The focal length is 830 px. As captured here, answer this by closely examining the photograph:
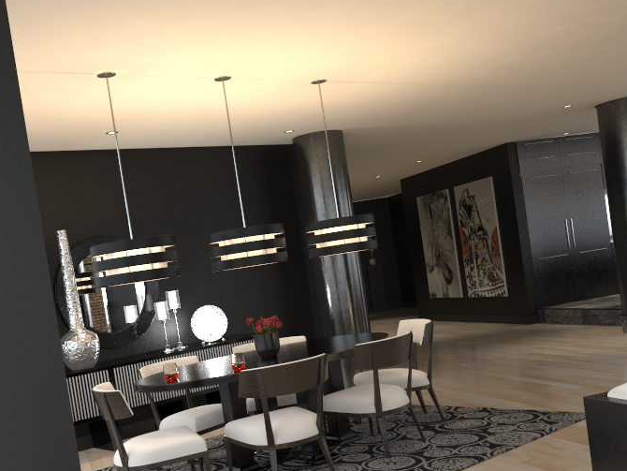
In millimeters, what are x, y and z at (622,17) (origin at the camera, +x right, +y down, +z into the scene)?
(2123, -1488, 6003)

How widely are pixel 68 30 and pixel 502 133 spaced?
8118 millimetres

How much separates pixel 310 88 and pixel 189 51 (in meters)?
1.76

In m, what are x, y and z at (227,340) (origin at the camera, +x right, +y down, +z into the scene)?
(-0.82, 1.01, 7.85)

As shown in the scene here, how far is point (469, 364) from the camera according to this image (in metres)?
9.29

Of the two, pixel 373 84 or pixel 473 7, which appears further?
pixel 373 84

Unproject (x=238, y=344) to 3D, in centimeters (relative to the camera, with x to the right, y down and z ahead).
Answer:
(-72, 104, 783)

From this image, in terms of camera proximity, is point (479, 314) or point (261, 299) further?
point (479, 314)

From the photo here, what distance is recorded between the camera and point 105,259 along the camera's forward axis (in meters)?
4.96

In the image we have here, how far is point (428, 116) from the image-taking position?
354 inches

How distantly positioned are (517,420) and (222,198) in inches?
157

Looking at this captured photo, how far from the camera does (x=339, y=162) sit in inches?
350

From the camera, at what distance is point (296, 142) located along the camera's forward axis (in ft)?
29.3

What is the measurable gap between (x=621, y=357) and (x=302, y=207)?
359cm

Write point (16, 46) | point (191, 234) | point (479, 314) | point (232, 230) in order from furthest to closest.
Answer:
point (479, 314), point (191, 234), point (232, 230), point (16, 46)

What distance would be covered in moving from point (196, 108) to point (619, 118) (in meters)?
5.55

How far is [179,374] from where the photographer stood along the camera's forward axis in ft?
17.9

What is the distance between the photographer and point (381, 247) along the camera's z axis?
20400 millimetres

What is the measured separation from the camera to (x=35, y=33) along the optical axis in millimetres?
4246

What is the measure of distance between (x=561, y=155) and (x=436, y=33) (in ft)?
25.9

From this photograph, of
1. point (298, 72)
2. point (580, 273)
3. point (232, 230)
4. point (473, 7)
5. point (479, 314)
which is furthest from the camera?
point (479, 314)

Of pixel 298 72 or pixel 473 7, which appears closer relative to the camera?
pixel 473 7

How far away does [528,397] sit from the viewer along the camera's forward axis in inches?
274
